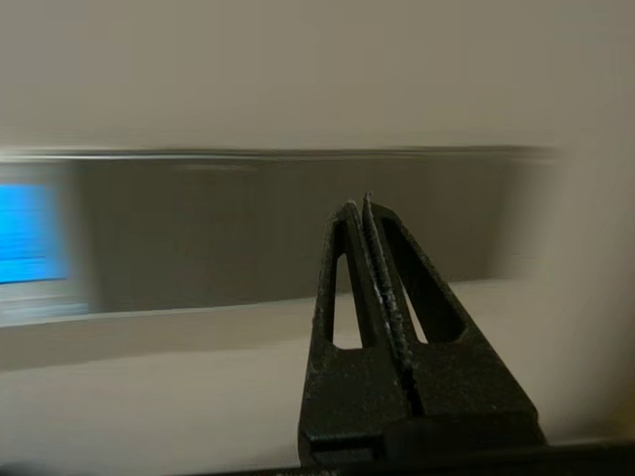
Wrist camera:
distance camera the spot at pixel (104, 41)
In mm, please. about 175 millimetres
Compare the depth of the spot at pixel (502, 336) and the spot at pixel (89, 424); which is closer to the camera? the spot at pixel (89, 424)
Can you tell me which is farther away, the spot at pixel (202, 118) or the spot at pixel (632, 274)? the spot at pixel (632, 274)
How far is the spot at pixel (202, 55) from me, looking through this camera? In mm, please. about 188 millimetres
